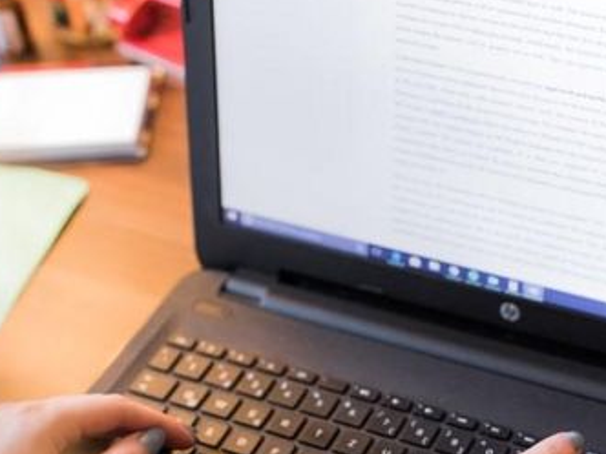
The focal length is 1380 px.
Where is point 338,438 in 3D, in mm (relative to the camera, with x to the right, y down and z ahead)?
(22, 131, 858)

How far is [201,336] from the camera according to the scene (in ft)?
3.08

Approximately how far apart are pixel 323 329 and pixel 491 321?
0.12 meters

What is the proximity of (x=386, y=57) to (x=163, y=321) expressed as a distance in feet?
0.82

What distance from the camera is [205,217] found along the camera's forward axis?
96cm

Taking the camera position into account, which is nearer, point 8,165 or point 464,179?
point 464,179

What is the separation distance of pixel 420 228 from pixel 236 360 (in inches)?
5.9

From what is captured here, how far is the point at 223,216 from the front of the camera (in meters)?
0.96

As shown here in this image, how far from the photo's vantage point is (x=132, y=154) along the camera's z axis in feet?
3.72

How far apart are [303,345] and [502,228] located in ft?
0.53

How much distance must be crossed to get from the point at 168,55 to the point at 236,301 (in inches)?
12.4

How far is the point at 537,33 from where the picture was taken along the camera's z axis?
79 cm

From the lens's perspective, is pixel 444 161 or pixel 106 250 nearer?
pixel 444 161

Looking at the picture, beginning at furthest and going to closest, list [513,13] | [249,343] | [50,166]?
[50,166], [249,343], [513,13]

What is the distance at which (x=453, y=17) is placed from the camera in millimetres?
807

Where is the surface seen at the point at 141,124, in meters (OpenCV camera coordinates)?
(-0.13, -0.08, 1.15)

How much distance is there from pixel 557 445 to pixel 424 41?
250mm

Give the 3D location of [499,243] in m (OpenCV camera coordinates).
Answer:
(0.12, 0.01, 0.87)

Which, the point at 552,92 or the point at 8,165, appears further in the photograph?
the point at 8,165

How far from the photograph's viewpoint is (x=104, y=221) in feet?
3.53

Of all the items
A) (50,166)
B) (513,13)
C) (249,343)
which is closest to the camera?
(513,13)

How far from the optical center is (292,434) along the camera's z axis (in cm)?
86

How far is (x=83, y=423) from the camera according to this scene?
838 mm
